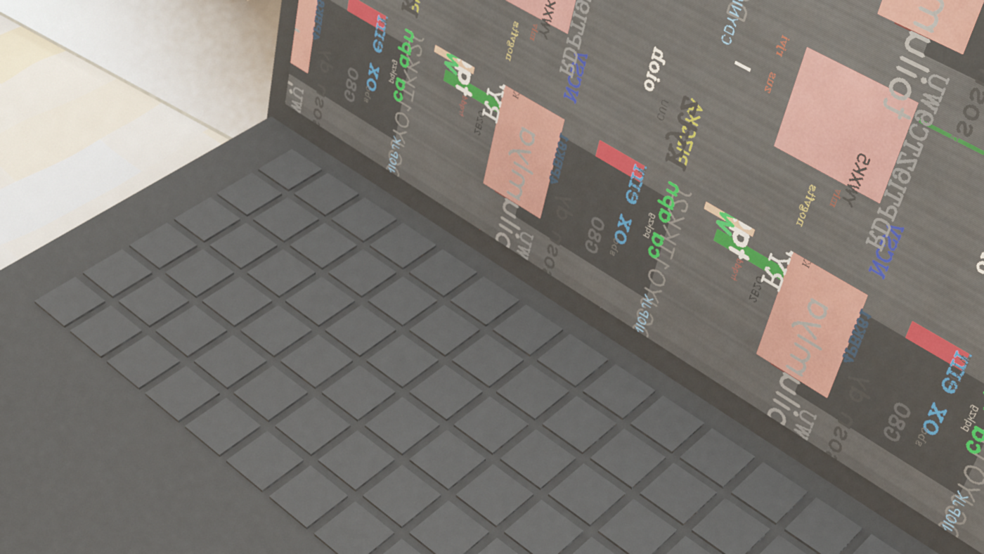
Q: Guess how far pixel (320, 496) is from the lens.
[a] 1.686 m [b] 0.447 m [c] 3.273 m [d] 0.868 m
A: [b] 0.447 m
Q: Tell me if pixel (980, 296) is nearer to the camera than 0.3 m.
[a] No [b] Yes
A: [a] No
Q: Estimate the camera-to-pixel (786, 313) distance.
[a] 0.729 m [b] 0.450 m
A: [b] 0.450 m
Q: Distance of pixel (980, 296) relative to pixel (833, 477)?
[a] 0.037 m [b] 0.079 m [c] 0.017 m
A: [b] 0.079 m
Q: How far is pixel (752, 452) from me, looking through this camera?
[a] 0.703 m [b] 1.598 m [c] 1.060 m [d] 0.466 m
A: [d] 0.466 m
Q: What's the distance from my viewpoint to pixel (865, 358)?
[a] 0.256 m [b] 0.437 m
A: [b] 0.437 m
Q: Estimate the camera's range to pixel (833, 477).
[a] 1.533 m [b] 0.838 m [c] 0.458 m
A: [c] 0.458 m
